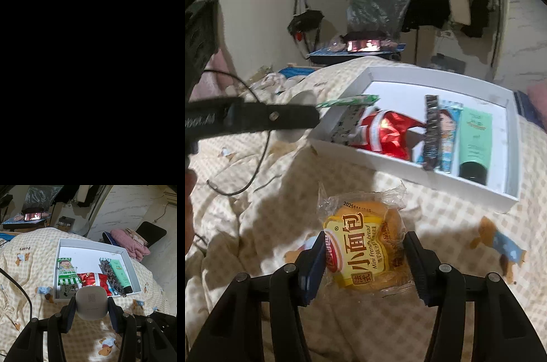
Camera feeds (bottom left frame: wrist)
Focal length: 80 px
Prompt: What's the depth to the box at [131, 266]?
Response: about 28.8 cm

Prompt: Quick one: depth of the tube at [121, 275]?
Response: about 26.3 cm

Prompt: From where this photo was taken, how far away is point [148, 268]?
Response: about 77.6 cm

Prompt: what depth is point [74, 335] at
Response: about 14.9 cm

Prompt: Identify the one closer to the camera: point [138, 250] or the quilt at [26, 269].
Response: the quilt at [26, 269]

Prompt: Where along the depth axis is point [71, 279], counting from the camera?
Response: about 15.5 cm

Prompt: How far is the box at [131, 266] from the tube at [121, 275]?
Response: about 6.7 cm

